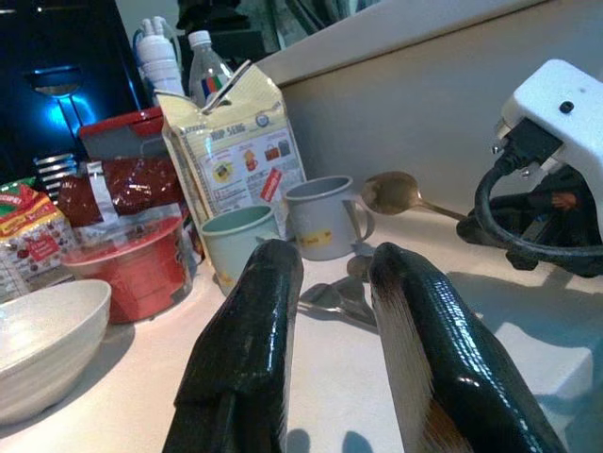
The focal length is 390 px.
- Guess how far the surface at column 230, row 183 is from the lens. (Unit: cm) Roughly is fine. Just the number.
= 46
- Guess how far the surface at column 69, row 427 is from the lens. (Unit: cm) Roughly is fine. Just the number.
= 28
- distance from the surface at column 349, row 348 to the surface at column 230, row 183, in cm? Roughly is fine. Just the number.
= 25
